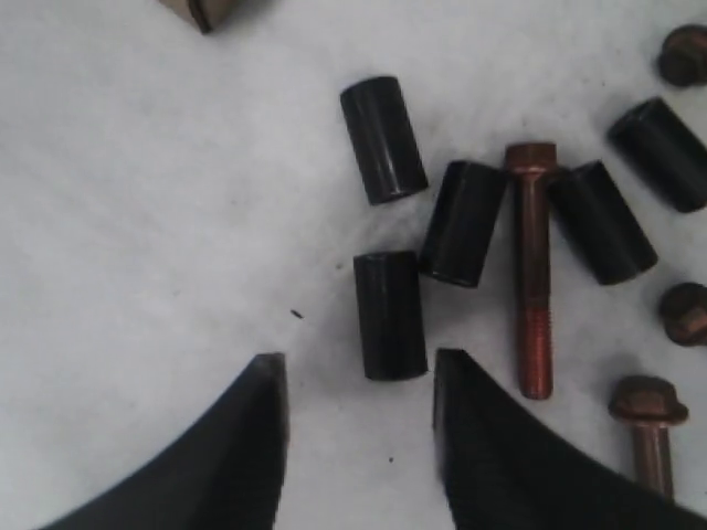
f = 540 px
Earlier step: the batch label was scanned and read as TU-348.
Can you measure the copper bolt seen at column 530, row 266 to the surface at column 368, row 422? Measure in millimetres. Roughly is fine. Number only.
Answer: 70
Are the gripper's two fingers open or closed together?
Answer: The gripper's fingers are open, with a gap between them.
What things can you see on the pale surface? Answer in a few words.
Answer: Black cylinders, coppery bolts, part of a brown object
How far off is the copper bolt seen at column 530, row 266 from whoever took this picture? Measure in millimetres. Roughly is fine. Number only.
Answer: 170
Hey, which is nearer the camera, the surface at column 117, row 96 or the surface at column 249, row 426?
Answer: surface at column 249, row 426
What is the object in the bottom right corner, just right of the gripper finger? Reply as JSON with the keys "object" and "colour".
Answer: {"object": "bolt", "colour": "reddish brown"}
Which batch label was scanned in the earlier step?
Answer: The batch label scanned earlier was TU-348.
